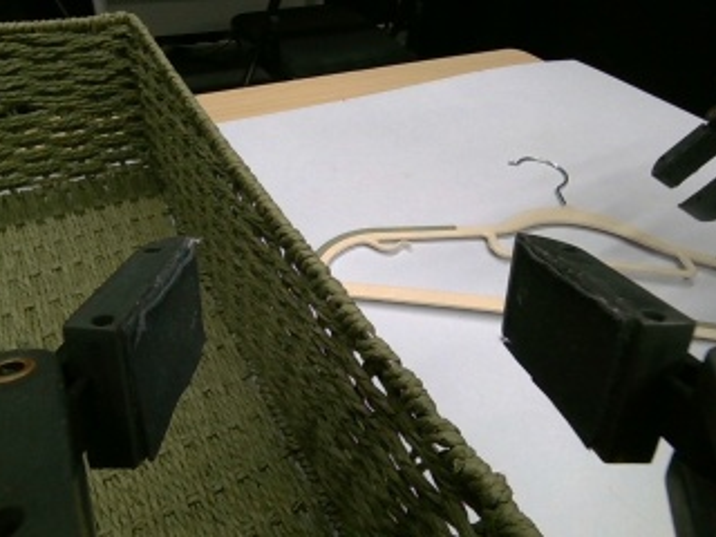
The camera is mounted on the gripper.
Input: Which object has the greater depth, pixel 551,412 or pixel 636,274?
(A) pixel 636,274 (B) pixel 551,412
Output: A
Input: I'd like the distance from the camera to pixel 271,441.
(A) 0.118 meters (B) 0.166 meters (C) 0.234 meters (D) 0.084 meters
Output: C
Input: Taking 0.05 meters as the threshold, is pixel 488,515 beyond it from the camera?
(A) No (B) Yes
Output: B
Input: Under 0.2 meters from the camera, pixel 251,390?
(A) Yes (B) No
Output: B
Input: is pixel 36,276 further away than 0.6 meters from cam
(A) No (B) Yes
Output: A
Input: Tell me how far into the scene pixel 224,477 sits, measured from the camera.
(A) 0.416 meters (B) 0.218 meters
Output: B
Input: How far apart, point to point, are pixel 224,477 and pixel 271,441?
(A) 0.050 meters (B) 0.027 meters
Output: B
